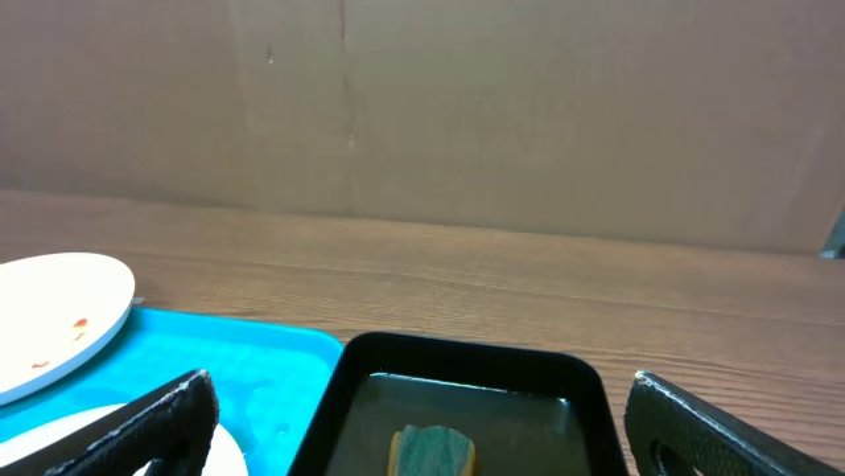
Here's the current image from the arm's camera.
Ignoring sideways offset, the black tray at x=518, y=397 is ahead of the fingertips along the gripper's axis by 0.179 m.
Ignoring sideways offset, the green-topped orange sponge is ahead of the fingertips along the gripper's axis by 0.107 m.
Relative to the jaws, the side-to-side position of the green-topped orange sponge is 0.008 m to the right.
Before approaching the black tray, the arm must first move 0.076 m to the right and 0.180 m down.
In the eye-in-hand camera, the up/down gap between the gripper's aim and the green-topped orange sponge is 0.152 m down.
